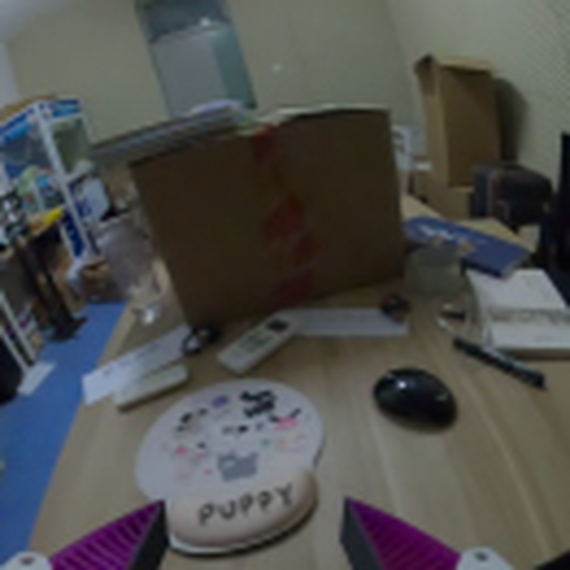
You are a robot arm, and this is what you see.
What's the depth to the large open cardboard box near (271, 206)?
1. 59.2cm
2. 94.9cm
1.
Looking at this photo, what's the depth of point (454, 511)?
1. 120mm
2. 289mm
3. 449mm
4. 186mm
2.
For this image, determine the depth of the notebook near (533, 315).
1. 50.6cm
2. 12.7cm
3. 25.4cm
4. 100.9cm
1.
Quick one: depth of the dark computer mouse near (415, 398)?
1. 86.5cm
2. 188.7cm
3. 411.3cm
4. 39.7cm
4.
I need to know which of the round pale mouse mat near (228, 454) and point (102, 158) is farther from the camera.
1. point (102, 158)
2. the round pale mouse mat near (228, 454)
1.
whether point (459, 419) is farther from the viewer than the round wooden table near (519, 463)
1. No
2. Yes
2.
